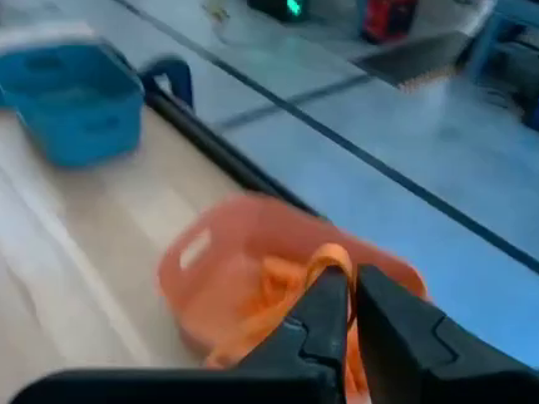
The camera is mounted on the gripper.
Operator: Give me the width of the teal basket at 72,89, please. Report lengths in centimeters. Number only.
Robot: 16.5
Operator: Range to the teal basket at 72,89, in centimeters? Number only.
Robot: 46.3
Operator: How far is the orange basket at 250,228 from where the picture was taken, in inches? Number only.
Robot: 11.7
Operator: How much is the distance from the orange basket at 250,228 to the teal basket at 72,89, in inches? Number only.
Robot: 12.6
